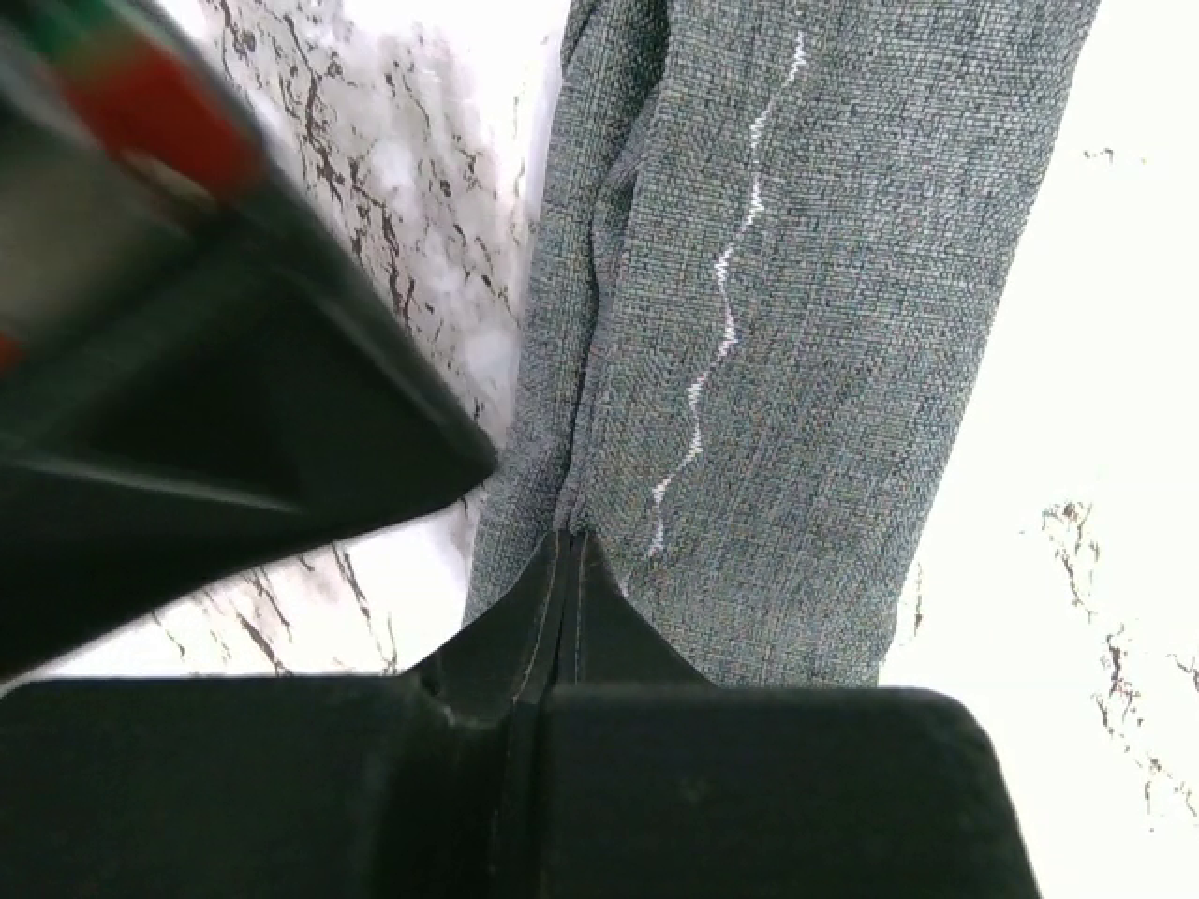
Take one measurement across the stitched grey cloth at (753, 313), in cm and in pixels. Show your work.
True size ≈ 9.5 cm
Endpoints: (533, 275), (981, 354)
Apparent size = sqrt((981 - 533)^2 + (354 - 275)^2) = 455 px
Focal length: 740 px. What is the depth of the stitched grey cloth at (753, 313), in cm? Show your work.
Depth = focal length * true size / apparent size = 740 * 9.5 / 455 = 15.5 cm
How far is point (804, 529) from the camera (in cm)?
16.1
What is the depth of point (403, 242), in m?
0.148
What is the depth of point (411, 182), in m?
0.145
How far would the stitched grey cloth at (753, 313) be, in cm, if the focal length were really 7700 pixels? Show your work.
Depth = focal length * true size / apparent size = 7700 * 9.5 / 455 = 160.8 cm
